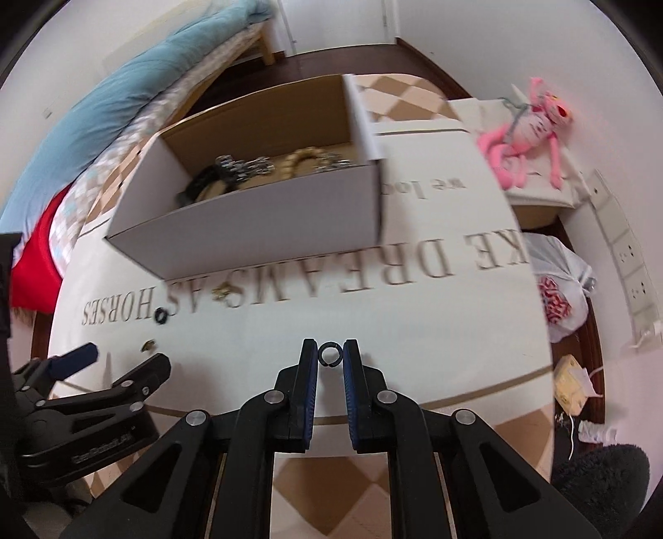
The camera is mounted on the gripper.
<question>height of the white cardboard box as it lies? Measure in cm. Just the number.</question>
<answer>7.0</answer>
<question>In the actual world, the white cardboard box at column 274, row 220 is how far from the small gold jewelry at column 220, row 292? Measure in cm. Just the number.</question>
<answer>7.5</answer>
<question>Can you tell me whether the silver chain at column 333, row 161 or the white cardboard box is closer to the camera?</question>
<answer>white cardboard box</answer>
